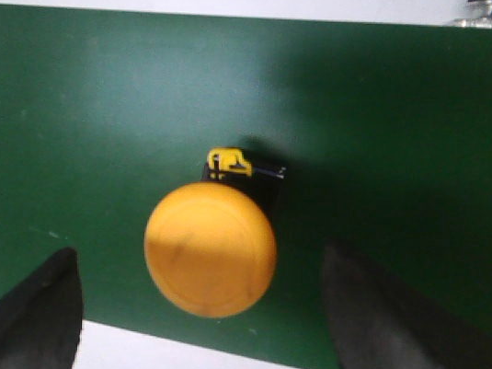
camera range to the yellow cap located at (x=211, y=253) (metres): 0.13
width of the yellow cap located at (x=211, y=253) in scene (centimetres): 4
